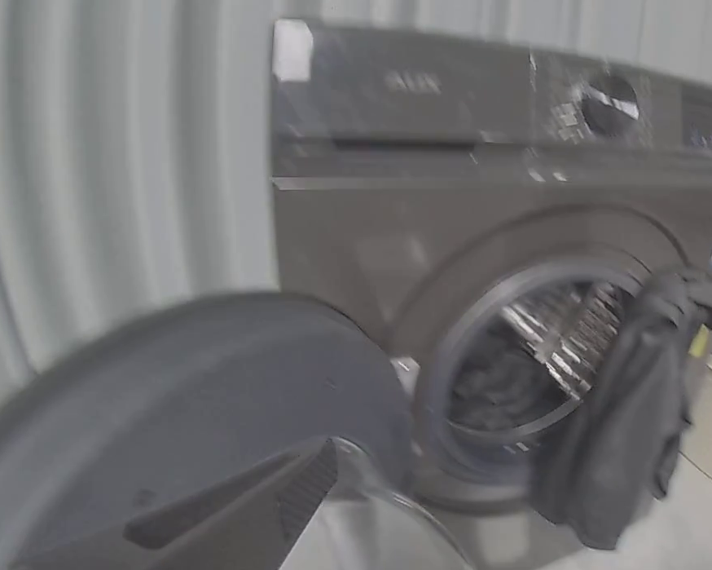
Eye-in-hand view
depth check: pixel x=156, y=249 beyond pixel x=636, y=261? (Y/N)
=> Y
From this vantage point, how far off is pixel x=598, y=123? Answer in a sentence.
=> Pixel x=598, y=123 is at a depth of 31.8 cm.
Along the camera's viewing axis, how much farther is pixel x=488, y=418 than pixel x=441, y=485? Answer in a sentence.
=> Pixel x=488, y=418 is farther from the camera than pixel x=441, y=485 by 12.0 cm.
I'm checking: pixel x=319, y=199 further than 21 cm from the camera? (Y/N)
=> Y
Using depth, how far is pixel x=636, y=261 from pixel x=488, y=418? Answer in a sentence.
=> The vector from pixel x=636, y=261 to pixel x=488, y=418 has a length of 34.6 cm.
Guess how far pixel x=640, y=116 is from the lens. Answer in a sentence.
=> Judging by eye, pixel x=640, y=116 is 33.1 cm from the camera.
